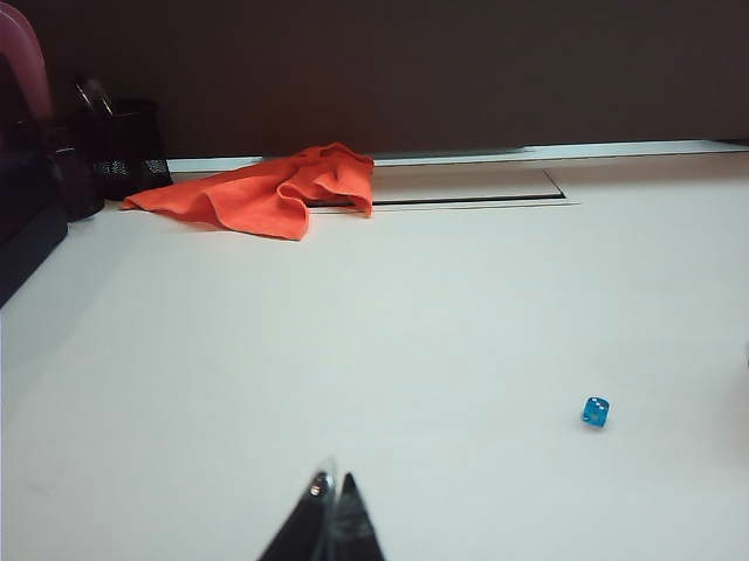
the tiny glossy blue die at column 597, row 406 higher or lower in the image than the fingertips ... higher
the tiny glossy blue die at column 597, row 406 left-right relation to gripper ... right
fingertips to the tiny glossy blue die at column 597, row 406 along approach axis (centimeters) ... 16.1
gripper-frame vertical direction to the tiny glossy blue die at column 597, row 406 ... down
